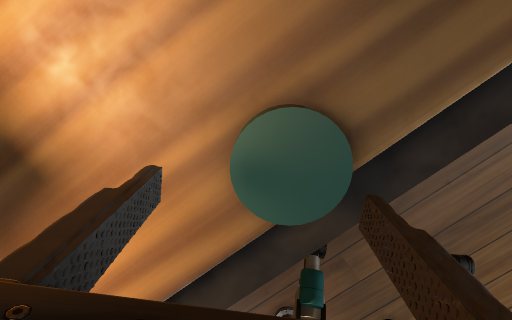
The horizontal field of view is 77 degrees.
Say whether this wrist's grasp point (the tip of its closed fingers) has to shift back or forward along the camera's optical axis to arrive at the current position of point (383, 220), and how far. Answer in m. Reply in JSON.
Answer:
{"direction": "back", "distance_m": 0.032}

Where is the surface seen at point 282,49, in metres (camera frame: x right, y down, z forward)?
(0.022, -0.091, 0.266)

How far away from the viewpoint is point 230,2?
0.258m

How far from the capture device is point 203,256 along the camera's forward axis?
31.6 centimetres

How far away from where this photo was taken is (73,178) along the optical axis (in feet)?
0.978

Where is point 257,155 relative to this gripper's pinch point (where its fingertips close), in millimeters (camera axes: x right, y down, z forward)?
(-3, -28, 54)

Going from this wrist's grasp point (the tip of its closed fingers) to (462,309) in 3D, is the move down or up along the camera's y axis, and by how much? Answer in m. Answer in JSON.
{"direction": "down", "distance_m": 0.025}

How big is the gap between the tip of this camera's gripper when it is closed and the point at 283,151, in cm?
6.3

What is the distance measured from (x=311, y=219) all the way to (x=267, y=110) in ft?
0.323

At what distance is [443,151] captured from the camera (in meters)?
0.336

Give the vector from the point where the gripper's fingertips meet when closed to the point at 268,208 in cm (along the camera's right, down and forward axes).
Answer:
(0.6, 1.7, 6.5)

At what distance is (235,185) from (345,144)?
0.095m

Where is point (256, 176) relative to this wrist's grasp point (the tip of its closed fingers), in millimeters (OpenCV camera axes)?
(-4, -11, 58)

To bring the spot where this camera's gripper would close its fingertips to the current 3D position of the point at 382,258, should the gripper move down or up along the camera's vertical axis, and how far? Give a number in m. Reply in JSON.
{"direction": "down", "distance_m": 0.027}

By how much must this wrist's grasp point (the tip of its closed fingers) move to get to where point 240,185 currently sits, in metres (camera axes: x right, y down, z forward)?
(-0.017, -0.003, 0.060)

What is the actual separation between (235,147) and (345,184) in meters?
0.095

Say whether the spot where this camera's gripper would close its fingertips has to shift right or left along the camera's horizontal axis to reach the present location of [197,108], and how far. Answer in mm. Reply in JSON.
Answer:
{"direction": "left", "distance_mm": 55}

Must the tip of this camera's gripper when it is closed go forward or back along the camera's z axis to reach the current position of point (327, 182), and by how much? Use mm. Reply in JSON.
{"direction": "forward", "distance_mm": 58}

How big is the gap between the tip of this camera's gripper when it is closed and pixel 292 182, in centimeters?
6.4

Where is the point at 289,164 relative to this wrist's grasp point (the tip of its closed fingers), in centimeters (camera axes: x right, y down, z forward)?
(2.3, -2.1, 5.5)
